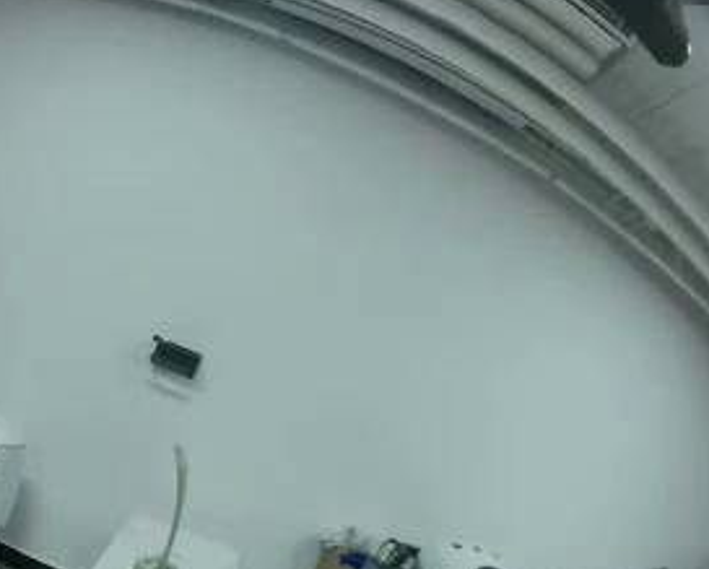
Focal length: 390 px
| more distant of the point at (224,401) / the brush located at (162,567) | point at (224,401) |
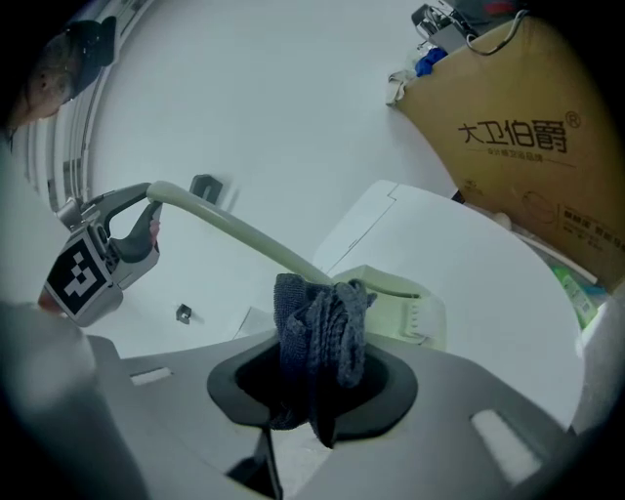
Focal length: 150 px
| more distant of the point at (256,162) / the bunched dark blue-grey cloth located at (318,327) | point at (256,162) |
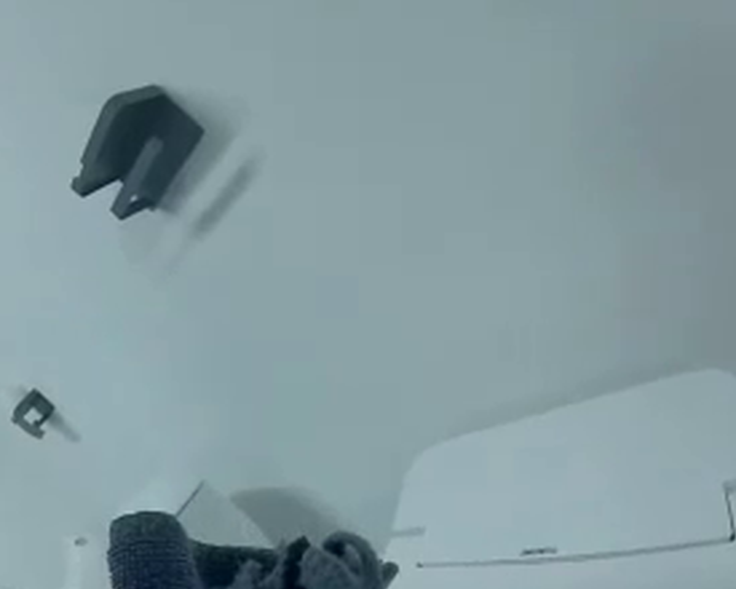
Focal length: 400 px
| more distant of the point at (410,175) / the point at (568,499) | point at (410,175) |
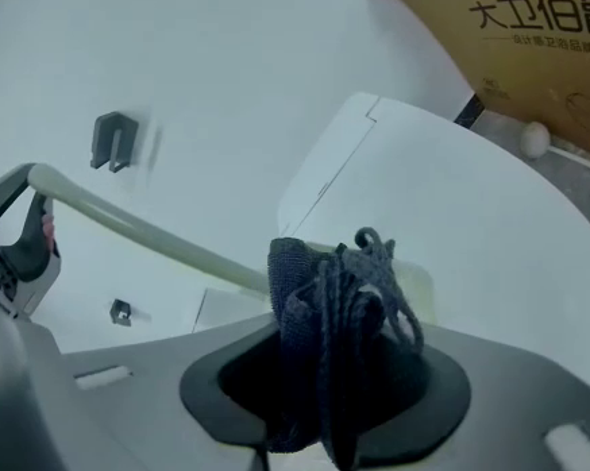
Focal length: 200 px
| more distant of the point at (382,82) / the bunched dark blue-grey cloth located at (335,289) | point at (382,82) |
